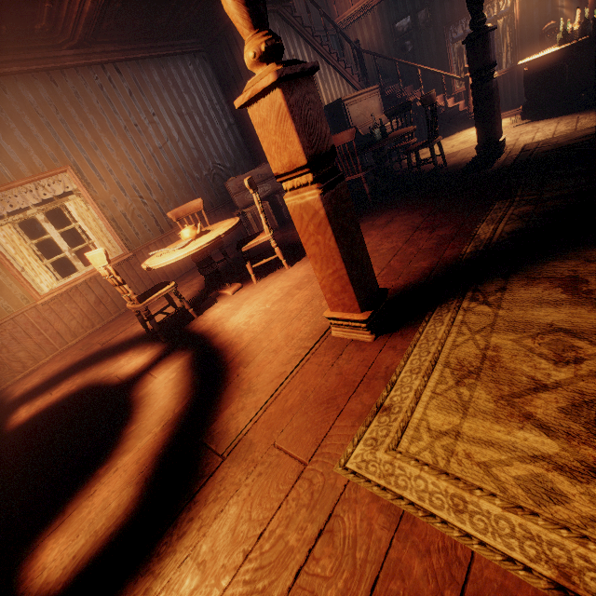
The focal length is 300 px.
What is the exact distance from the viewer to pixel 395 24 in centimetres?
847

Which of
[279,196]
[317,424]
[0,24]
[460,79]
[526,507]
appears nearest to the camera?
[526,507]

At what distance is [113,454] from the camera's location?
6.97ft

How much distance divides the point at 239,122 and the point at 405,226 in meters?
5.41

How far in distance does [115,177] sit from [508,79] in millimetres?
9722

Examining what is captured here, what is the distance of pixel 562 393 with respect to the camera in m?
1.27

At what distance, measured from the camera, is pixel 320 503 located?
1.30 metres

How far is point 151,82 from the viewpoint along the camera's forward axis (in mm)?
5730

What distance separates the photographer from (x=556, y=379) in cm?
133

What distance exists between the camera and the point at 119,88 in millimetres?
5359

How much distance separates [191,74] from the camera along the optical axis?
629 cm

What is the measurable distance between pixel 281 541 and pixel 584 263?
230 cm

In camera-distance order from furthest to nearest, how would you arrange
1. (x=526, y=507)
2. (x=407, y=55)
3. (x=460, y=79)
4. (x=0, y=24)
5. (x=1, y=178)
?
(x=407, y=55) → (x=460, y=79) → (x=1, y=178) → (x=0, y=24) → (x=526, y=507)

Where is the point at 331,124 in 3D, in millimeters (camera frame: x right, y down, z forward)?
(850, -4344, 7453)

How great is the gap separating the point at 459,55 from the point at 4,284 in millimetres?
11351

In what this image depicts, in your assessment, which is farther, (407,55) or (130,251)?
(407,55)

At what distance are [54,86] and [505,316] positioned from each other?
682 centimetres

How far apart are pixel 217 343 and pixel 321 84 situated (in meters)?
7.27

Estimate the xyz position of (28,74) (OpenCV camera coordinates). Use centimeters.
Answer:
(-407, -337, 450)

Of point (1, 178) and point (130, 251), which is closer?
point (1, 178)

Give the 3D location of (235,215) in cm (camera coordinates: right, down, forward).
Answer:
(-136, -178, 643)

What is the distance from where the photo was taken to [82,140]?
5.00 m

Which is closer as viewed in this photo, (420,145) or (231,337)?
(231,337)
